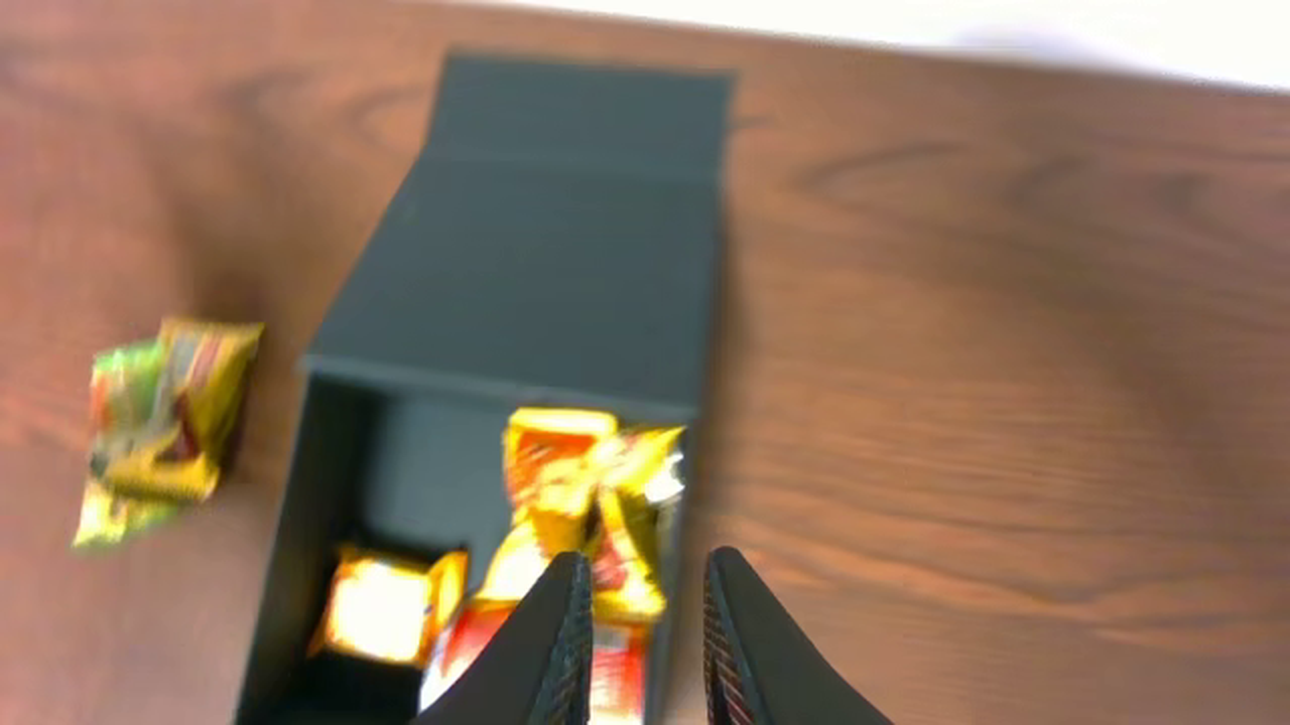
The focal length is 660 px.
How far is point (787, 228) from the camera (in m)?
0.41
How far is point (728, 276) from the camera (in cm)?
41.0
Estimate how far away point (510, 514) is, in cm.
38.7
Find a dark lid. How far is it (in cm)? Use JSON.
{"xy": [527, 299], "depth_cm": 35.4}
